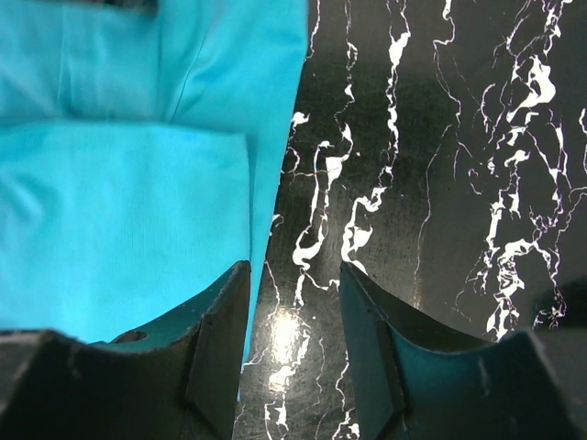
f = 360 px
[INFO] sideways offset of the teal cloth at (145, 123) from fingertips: 11.3 centimetres left
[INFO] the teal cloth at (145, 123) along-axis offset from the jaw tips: 15.2 centimetres
